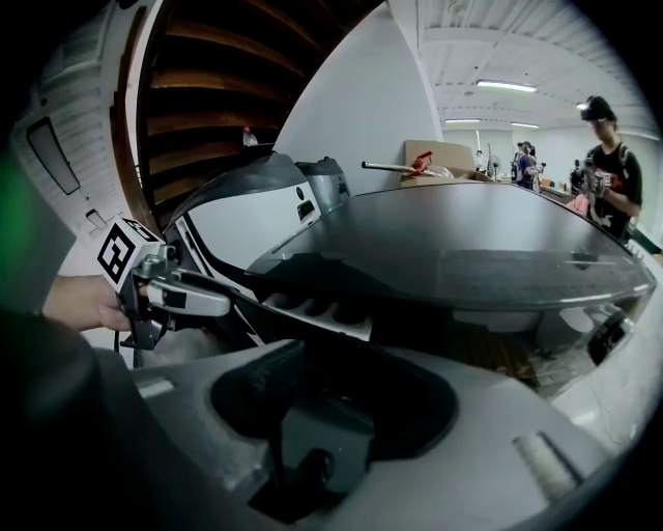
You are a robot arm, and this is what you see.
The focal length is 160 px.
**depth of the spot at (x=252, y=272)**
~17.2 cm.

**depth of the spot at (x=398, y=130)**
~103.7 cm.

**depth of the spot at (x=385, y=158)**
~122.0 cm.

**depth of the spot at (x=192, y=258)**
~49.3 cm.

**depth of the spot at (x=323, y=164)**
~100.4 cm.

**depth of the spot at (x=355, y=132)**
~115.6 cm.

